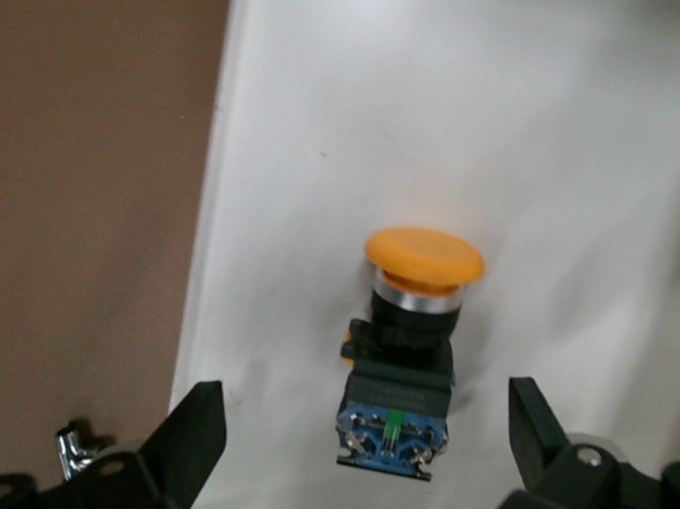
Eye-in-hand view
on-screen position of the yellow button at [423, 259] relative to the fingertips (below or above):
above
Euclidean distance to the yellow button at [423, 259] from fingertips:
0.048 m
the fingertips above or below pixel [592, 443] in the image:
above
